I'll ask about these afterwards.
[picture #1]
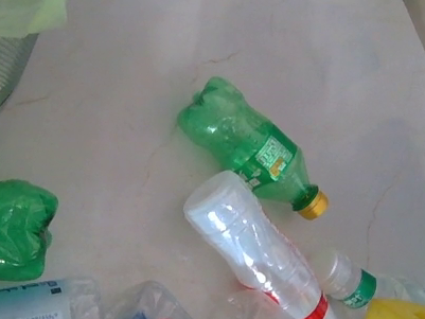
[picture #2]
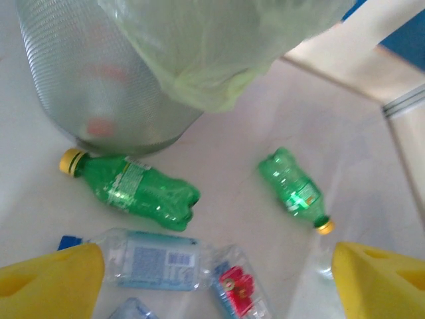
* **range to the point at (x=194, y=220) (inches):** 14.4
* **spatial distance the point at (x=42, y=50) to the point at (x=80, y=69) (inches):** 1.5
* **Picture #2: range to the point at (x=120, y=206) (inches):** 11.4
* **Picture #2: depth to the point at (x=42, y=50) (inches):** 8.1
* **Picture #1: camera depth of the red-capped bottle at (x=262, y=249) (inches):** 12.9
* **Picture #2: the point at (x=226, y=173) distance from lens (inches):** 16.7
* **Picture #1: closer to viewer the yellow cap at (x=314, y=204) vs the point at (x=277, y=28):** yellow cap at (x=314, y=204)
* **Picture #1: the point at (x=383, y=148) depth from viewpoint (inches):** 22.1
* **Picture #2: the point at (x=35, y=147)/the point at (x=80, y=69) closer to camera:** point at (x=80, y=69)
